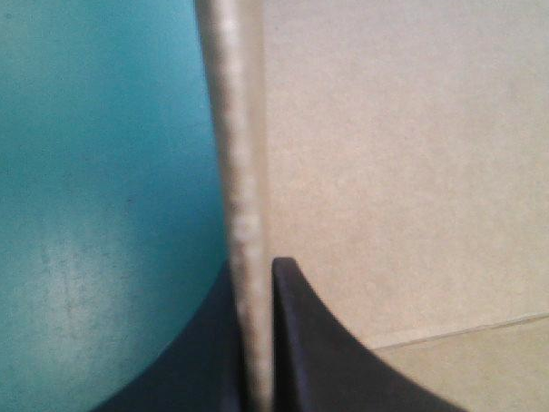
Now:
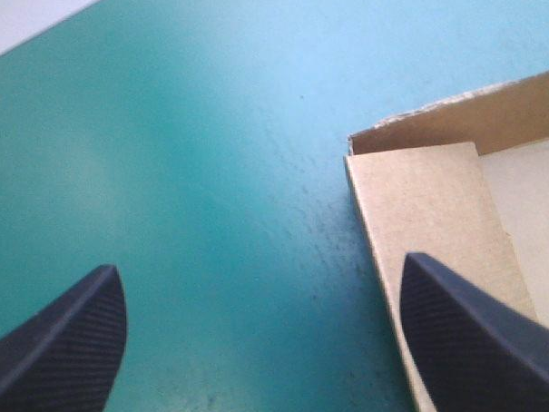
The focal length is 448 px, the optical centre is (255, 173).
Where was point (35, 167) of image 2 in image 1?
out of view
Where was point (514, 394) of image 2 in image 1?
on the gripper
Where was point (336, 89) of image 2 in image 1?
out of view
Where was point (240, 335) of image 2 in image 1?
[190, 136]
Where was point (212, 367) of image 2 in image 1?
[149, 163]
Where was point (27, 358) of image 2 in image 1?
on the gripper
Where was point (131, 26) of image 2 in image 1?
out of view
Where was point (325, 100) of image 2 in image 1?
out of view
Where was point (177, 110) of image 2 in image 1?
out of view
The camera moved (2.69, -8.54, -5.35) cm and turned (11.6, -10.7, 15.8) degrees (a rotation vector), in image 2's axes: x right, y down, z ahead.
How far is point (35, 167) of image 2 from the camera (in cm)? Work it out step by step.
Same point in image 1: out of view, so can't triangulate
Depth by eye ≈ 40.9 cm
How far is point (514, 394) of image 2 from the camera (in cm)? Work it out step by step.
Same point in image 1: it moves with the camera, so can't triangulate
Depth by eye ≈ 7.1 cm
